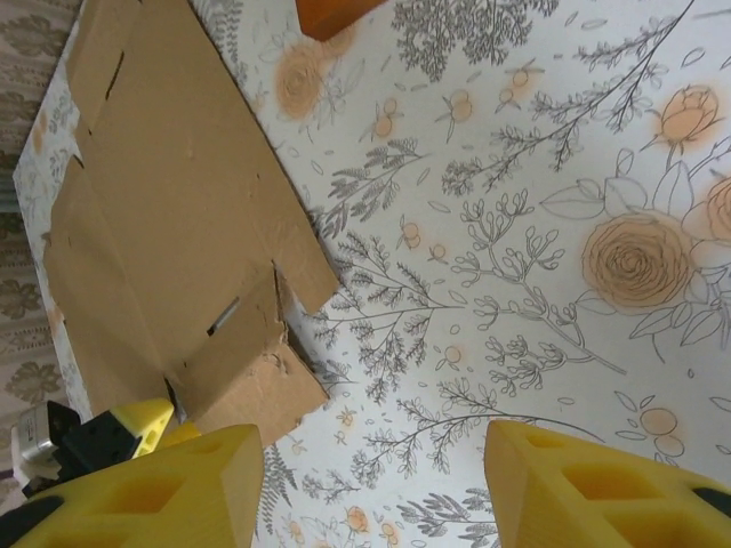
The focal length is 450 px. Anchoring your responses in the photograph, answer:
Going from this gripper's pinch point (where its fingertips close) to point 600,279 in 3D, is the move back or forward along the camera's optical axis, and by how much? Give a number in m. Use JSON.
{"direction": "forward", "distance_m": 0.093}

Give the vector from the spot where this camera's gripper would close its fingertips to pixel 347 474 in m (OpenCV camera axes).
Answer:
(-0.015, 0.098, 0.203)

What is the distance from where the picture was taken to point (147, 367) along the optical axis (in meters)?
0.468

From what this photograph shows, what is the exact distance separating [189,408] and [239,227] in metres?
0.172

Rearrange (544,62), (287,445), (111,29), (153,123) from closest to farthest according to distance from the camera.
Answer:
(544,62) → (287,445) → (153,123) → (111,29)

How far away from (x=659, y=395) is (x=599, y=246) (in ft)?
0.211

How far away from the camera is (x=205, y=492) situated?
0.065m

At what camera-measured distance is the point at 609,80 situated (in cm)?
17.6

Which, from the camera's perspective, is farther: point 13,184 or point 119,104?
point 13,184

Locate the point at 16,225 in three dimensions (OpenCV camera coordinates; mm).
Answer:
(-606, -83, 758)

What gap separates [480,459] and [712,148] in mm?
173

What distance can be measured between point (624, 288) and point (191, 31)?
0.359 m

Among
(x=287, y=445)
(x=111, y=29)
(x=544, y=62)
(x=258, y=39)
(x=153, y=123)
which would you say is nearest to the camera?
(x=544, y=62)

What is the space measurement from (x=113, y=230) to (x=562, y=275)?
470 millimetres

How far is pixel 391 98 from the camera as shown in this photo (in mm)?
242

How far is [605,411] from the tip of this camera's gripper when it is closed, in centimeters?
14.2

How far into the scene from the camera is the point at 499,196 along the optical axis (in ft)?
0.688

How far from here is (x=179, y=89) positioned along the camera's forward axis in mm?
372

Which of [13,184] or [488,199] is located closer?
[488,199]

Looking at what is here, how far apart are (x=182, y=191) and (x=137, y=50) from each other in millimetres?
146

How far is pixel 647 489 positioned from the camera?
64 millimetres

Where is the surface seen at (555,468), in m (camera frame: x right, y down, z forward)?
(0.029, 0.031, 0.070)

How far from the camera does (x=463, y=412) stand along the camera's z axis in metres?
0.236

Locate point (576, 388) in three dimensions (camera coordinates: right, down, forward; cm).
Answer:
(9.2, 5.1, 19.7)

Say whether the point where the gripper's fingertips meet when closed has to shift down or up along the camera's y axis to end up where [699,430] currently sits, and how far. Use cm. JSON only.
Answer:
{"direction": "down", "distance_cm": 2.5}

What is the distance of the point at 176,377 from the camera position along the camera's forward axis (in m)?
0.427

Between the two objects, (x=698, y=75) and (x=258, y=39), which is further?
(x=258, y=39)
